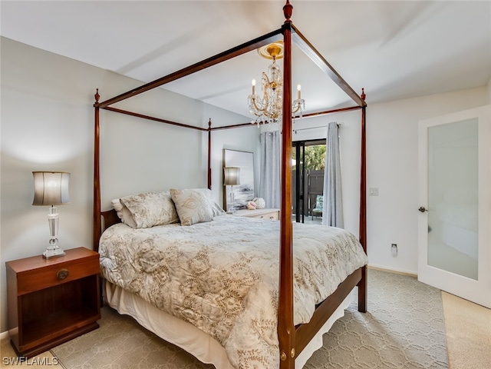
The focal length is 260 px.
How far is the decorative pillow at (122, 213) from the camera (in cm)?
269.7
